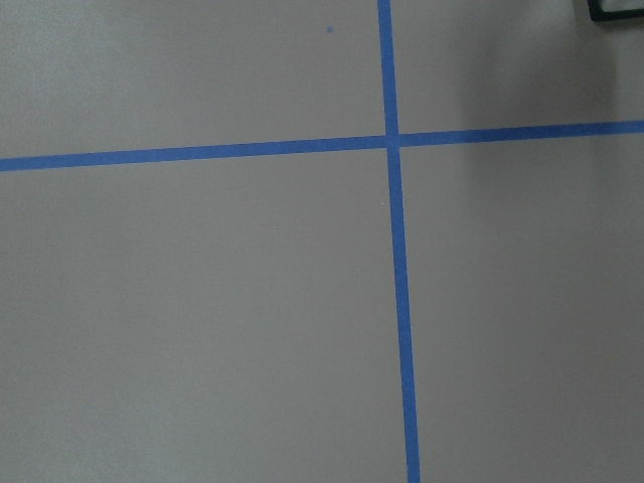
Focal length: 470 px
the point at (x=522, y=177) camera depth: 0.370 m.
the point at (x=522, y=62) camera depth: 0.370 m.
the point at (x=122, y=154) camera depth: 0.373 m.
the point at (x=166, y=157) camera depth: 0.373 m.
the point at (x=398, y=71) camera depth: 0.372 m.
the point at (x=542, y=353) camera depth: 0.368 m.
